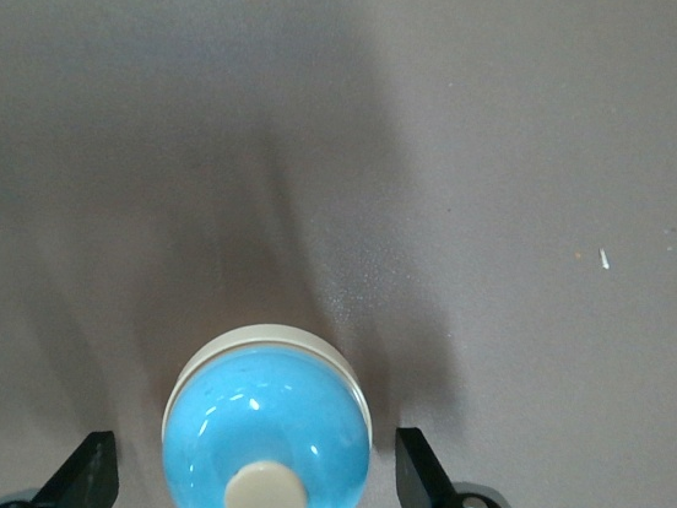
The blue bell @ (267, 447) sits 6 cm from the gripper's fingertips.
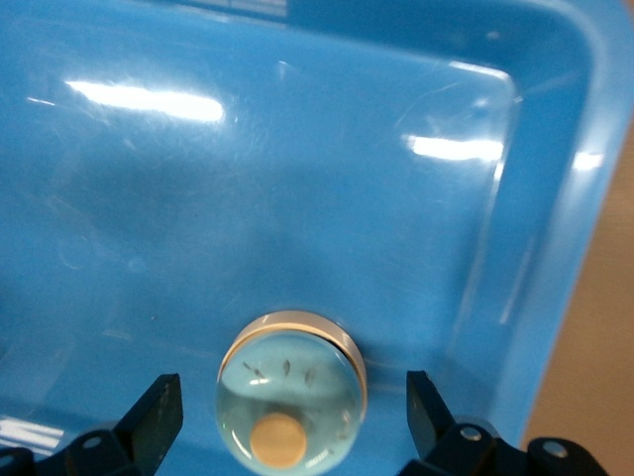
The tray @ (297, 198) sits 8 cm from the gripper's fingertips.
